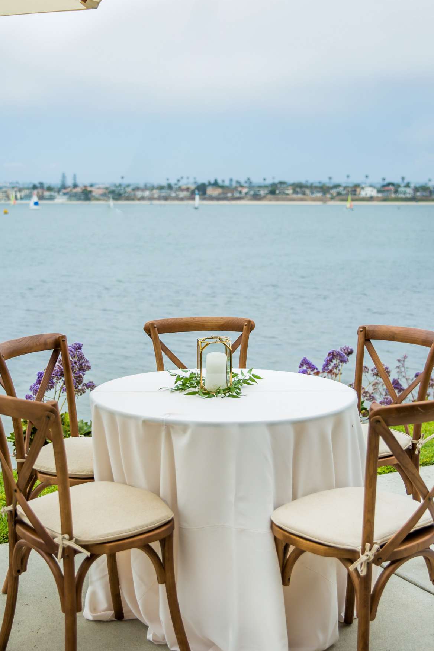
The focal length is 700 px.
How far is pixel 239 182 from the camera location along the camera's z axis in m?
62.2

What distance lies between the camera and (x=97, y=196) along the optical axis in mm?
70650

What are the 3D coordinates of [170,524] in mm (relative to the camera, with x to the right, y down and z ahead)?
(-153, 658, 2333)

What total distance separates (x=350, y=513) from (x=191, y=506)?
53 cm

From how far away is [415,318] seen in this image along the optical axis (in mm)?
22058

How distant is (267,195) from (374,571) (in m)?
60.6

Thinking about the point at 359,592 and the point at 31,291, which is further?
the point at 31,291

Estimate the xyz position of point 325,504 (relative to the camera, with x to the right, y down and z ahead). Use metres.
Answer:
(0.37, 0.60, 2.38)

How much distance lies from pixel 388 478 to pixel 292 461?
223 centimetres

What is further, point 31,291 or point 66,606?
point 31,291

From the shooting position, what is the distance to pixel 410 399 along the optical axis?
646cm

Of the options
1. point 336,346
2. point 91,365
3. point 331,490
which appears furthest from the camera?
point 336,346

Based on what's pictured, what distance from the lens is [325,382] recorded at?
9.99 feet

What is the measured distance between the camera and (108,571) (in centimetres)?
271

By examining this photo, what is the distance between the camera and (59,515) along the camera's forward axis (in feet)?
7.52

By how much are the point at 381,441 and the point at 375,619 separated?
0.76 metres

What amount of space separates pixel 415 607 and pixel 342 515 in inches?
33.7

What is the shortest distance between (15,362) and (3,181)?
178 ft

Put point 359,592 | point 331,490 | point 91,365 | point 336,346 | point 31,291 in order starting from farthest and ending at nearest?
point 31,291 → point 336,346 → point 91,365 → point 331,490 → point 359,592

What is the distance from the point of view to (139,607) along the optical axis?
265 cm

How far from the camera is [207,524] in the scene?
7.88 ft

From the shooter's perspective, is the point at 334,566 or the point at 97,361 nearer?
the point at 334,566

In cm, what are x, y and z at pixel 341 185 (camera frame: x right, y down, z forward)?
(1189, -1338, 6725)
